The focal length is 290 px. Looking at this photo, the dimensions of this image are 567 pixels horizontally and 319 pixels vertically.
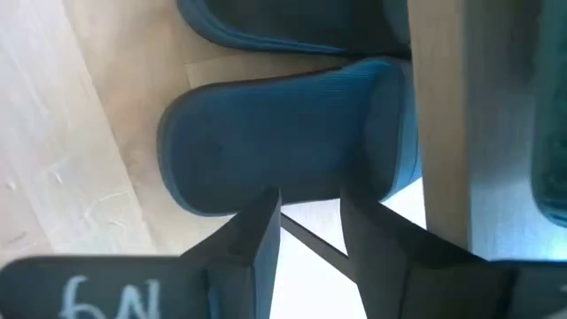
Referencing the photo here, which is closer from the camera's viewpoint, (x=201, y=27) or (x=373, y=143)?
(x=201, y=27)

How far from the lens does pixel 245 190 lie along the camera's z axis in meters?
0.171

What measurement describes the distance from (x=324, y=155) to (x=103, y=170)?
13.2 centimetres

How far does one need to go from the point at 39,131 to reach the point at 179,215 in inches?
3.36

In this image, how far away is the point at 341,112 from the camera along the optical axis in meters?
0.190

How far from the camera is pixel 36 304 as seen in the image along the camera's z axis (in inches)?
1.44

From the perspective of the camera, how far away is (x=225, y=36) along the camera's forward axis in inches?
5.94

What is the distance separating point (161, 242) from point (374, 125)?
159mm

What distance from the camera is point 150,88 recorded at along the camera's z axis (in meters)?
0.165

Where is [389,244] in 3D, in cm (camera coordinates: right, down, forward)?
(2.5, 2.0, 6.7)

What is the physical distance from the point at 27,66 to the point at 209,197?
0.108 metres

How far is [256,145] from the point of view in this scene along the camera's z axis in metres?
0.168

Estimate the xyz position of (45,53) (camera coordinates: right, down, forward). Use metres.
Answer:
(-0.117, -0.052, 0.140)

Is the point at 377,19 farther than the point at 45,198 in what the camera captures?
Yes

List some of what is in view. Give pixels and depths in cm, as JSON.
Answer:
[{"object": "green slide", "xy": [283, 151], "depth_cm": 17.7}]

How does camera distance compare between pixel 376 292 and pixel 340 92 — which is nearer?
pixel 376 292

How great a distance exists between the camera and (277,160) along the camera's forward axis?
0.579 feet

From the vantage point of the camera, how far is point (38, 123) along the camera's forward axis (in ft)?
0.468
